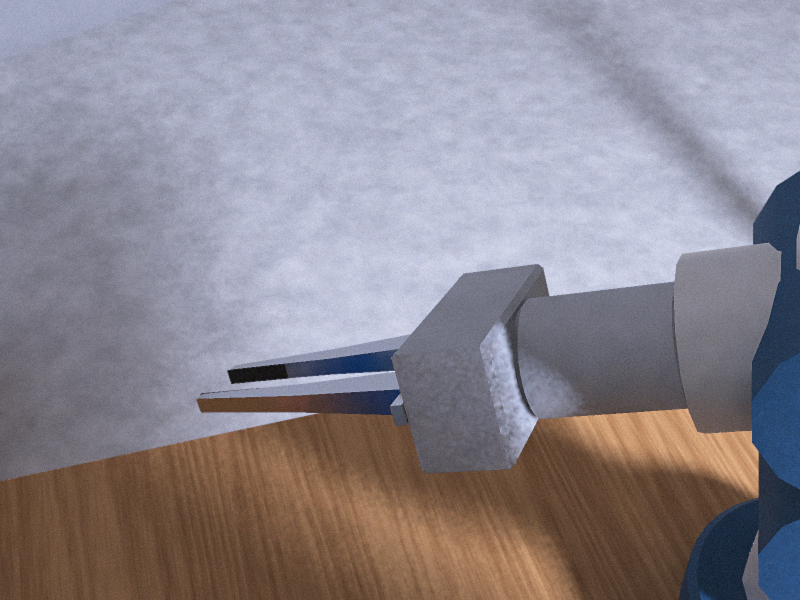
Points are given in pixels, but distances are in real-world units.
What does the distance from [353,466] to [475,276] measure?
0.175 meters

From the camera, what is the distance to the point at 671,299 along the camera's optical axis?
43.8 cm

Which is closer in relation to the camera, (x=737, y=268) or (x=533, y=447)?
(x=737, y=268)

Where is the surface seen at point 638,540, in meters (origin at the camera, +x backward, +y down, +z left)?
(-0.607, 0.130, -0.129)

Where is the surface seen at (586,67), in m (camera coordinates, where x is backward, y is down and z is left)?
(-2.649, -0.548, -0.440)

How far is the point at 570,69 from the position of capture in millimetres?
2643

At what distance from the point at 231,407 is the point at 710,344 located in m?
0.221

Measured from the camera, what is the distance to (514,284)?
1.618 ft

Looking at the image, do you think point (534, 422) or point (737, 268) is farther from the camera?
point (534, 422)

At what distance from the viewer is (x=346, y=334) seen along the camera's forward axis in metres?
1.991

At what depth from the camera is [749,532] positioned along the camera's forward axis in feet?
1.866

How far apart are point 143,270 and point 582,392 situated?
5.774 feet

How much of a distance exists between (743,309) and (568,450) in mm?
257

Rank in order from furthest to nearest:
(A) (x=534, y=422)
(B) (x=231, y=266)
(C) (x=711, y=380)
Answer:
1. (B) (x=231, y=266)
2. (A) (x=534, y=422)
3. (C) (x=711, y=380)

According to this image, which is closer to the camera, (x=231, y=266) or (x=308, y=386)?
(x=308, y=386)

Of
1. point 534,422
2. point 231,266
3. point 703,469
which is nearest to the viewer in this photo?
point 534,422

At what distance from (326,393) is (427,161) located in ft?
6.285

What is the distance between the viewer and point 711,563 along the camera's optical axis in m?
0.555

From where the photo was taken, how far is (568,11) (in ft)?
9.339

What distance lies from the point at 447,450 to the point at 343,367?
0.310ft

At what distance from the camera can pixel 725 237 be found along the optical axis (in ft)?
7.180

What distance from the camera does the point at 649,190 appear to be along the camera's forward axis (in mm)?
2299

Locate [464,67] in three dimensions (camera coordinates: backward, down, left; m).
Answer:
(-2.649, -0.548, -0.152)
